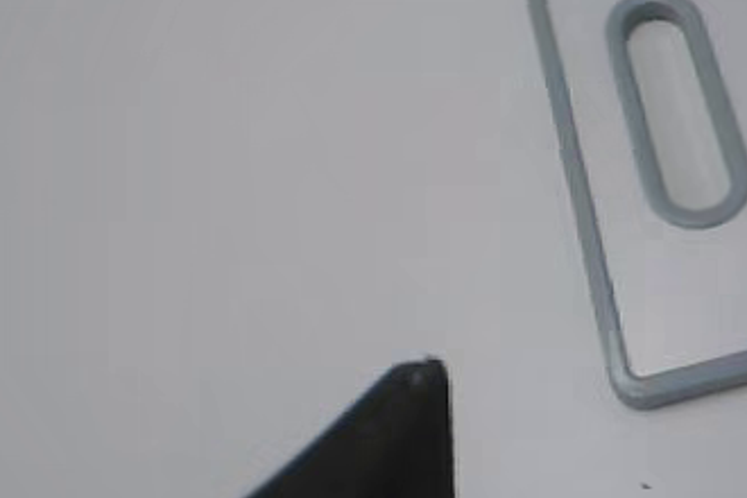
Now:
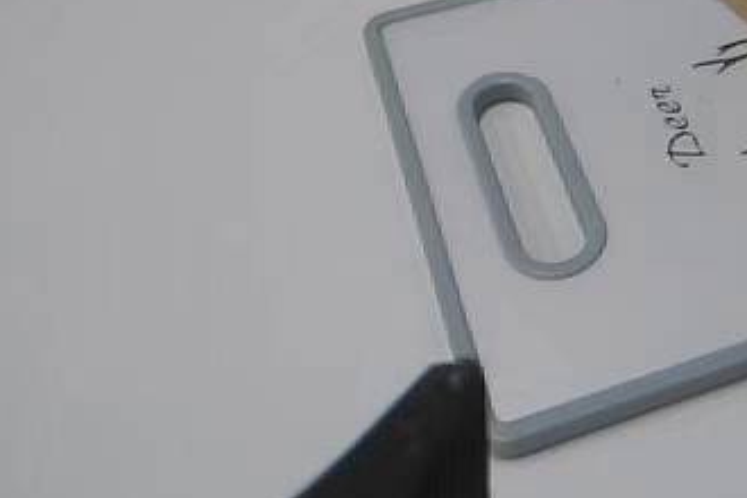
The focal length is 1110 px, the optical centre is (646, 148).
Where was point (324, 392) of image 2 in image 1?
[470, 325]
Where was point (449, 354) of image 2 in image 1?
[589, 297]
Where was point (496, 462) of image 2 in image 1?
[631, 414]
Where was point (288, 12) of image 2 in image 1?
out of view
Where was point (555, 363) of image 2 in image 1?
[694, 318]
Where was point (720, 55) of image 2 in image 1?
out of view
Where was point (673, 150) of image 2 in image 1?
out of view
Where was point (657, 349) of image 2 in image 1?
out of view
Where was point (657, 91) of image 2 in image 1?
out of view
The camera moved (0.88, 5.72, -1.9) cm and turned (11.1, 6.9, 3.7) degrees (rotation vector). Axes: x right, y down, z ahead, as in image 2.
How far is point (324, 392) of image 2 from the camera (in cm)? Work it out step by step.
Same point in image 1: (470, 325)
Lens distortion: small
With the camera's turn undone = (470, 325) rotated by (-11.1, -6.9, -3.7) degrees = (336, 581)
Shift in y = 581 - 392 = 189 px
Pixels from centre = 581 - 148 = 433 px
Depth = (focal length × move down - pixels from centre × move ahead) / shift = (1110 × 5.72 - 433 × (-1.9)) / 189 = (6349.2 - (-822.7)) / 189 = 7171.9 / 189 = 37.9 cm
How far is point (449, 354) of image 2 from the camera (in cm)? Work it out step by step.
Same point in image 1: (589, 297)
Lens distortion: small
With the camera's turn undone = (589, 297) rotated by (-11.1, -6.9, -3.7) degrees = (465, 537)
Shift in y = 537 - 354 = 183 px
Pixels from centre = 537 - 148 = 389 px
Depth = (focal length × move down - pixels from centre × move ahead) / shift = (1110 × 5.72 - 389 × (-1.9)) / 183 = (6349.2 - (-739.1)) / 183 = 7088.3 / 183 = 38.7 cm
